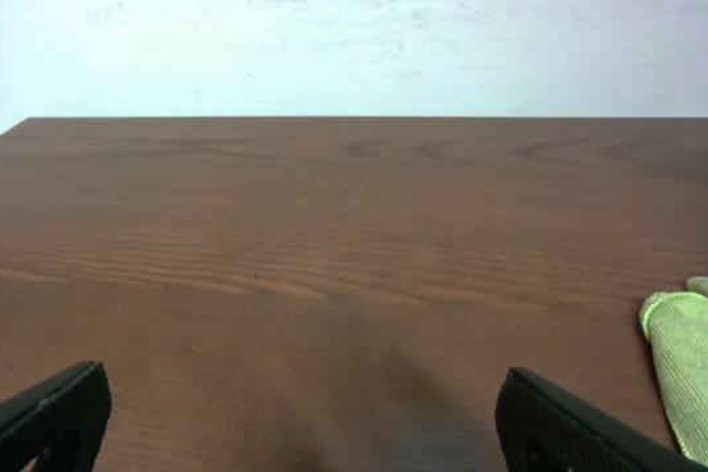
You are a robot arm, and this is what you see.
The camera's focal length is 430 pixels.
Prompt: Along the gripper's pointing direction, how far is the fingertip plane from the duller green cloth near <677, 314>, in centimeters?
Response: 15.4 cm.

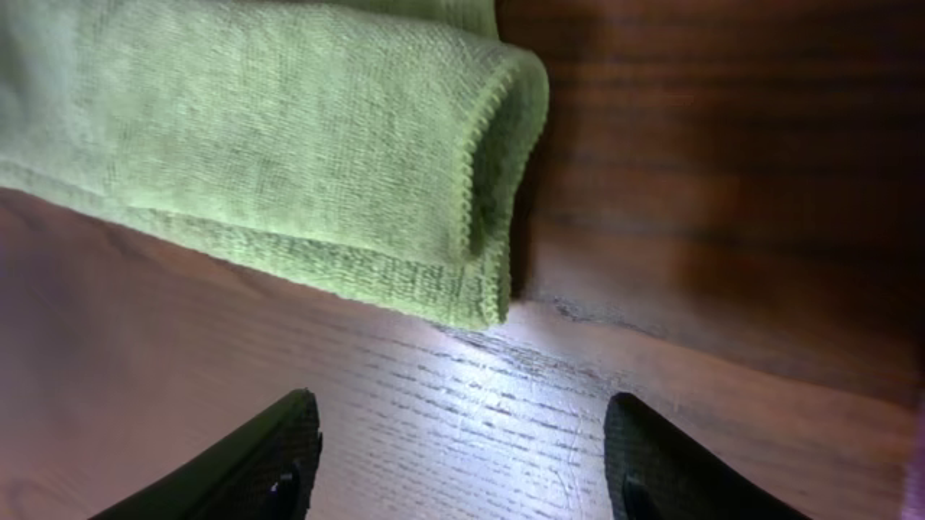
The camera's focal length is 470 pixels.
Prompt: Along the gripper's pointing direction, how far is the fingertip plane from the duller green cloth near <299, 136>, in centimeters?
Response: 5.9 cm.

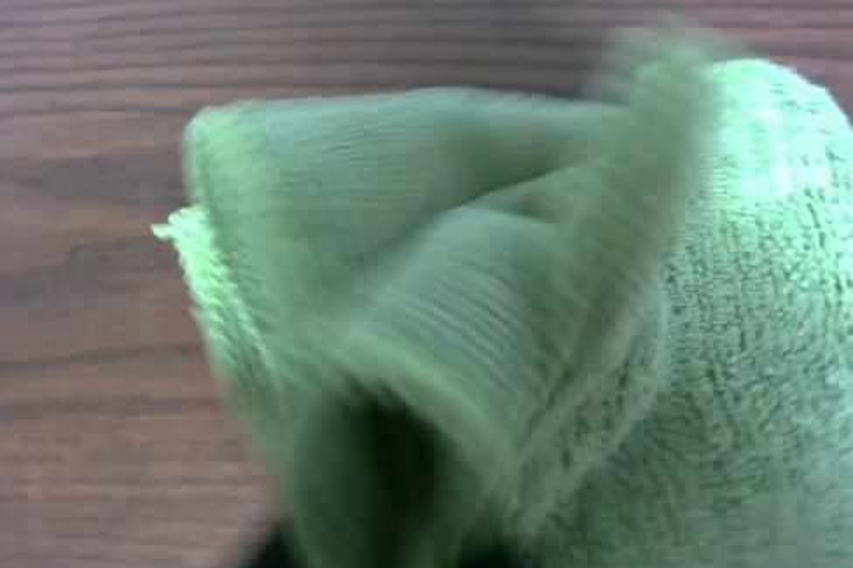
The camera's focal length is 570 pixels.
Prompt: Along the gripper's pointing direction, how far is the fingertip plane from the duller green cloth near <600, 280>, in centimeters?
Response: 4.3 cm.

